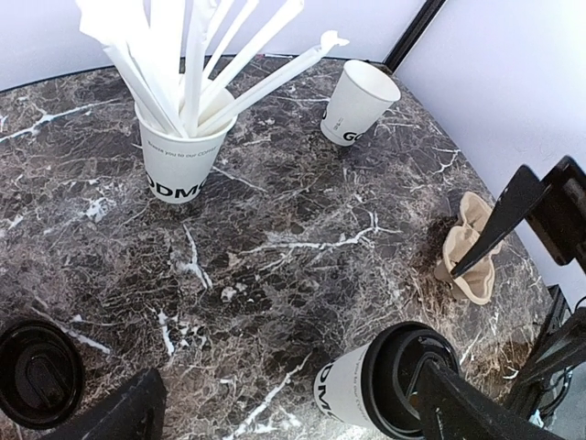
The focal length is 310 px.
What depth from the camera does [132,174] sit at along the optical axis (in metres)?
0.31

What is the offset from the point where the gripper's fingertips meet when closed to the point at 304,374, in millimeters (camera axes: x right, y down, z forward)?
(16, 90, 181)

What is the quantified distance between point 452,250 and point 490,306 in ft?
0.43

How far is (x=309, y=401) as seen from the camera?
261mm

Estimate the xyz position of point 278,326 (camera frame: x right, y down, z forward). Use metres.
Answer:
(-0.006, 0.101, 0.290)

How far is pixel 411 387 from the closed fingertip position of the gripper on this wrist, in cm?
12.2

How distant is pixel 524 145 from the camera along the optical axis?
0.56 m

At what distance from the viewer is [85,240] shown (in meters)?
0.26

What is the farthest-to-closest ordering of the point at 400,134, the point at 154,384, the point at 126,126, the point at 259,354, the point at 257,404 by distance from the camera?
the point at 400,134
the point at 126,126
the point at 259,354
the point at 257,404
the point at 154,384

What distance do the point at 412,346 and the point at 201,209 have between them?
241 mm

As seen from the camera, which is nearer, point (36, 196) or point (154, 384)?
point (154, 384)

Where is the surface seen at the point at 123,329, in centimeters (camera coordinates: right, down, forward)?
(-14.0, 9.3, 23.6)

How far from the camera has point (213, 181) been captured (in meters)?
0.35

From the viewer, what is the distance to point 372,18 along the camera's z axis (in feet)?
1.97

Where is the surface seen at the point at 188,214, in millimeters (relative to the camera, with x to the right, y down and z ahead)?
(-100, -7, 315)

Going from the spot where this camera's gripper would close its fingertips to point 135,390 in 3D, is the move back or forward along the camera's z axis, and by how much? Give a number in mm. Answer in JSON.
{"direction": "back", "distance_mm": 17}

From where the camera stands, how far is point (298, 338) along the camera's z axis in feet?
0.95

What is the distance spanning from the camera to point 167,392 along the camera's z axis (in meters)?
0.22

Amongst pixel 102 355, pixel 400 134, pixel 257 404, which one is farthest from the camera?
pixel 400 134

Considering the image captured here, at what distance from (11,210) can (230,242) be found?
0.795 ft

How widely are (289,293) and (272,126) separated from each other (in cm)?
23.8

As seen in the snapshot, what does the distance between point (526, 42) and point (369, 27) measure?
37.4 cm

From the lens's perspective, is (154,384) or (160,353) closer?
(154,384)

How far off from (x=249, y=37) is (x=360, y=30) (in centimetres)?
28.5

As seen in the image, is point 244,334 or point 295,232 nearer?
point 244,334

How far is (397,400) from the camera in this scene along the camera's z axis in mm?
163

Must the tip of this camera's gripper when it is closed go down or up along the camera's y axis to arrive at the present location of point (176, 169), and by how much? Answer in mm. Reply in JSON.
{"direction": "up", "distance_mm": 99}
